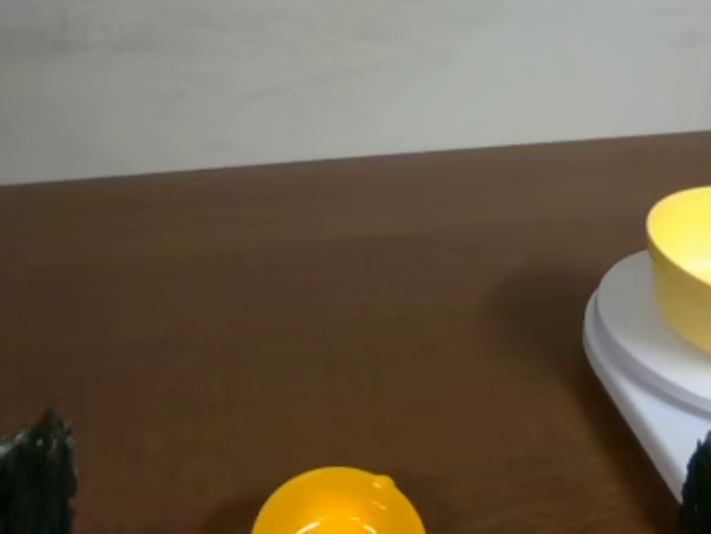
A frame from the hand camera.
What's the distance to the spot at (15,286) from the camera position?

0.467 metres

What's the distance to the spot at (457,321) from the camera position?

0.412 metres

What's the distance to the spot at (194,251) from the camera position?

0.496 metres

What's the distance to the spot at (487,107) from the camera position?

0.619 metres

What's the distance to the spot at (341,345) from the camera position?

0.396 metres

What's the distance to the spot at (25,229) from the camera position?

0.535 metres

